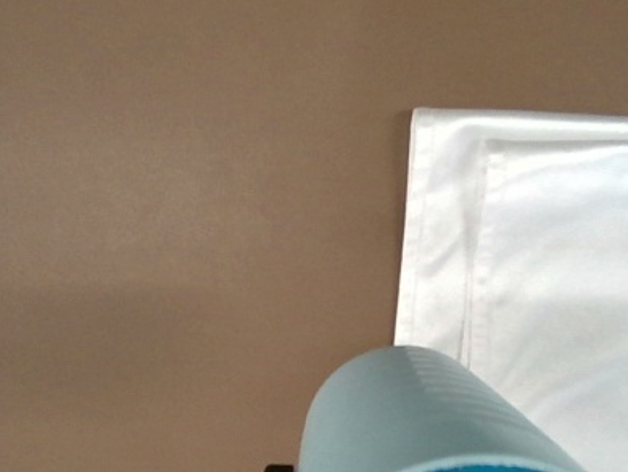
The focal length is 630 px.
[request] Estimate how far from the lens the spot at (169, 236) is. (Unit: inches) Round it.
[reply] Roughly 15 inches
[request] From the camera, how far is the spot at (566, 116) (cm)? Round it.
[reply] Roughly 36 centimetres
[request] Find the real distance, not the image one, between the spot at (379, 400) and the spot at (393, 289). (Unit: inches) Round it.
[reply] Roughly 9 inches
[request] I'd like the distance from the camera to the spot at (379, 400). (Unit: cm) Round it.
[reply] Roughly 14 centimetres
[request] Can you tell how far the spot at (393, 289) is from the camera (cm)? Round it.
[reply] Roughly 38 centimetres
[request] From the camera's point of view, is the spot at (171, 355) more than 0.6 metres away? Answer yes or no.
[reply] No
